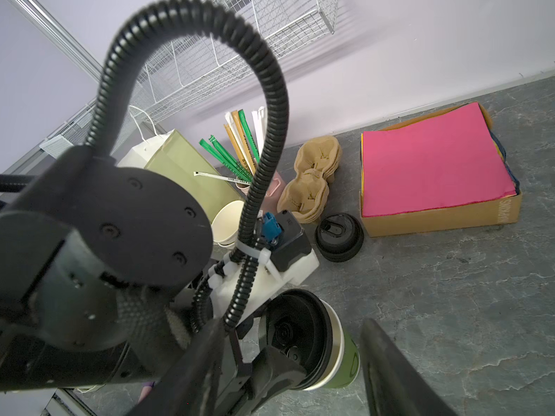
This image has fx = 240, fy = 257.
Q1. Does the black lid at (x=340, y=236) fail to be farther from the camera than the green paper cup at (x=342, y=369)?
A1. no

Q2. If a fog effect that thickens with distance were added to this image, which of the black lid or the green paper cup would look more washed out?
A2. the black lid

